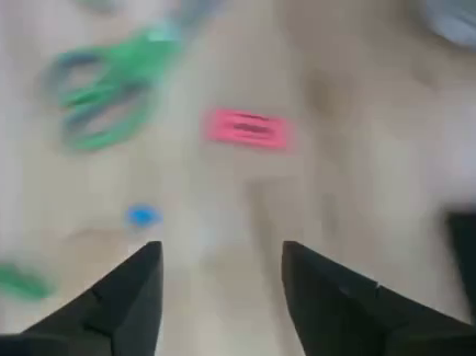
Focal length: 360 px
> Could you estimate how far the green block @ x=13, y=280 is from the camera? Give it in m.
0.241
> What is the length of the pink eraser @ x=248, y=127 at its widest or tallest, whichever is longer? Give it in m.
0.054
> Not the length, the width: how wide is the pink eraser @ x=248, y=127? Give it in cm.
2.2
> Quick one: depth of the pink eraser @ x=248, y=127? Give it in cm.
23.5
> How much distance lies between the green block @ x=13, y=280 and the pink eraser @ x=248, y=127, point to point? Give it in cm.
18.8
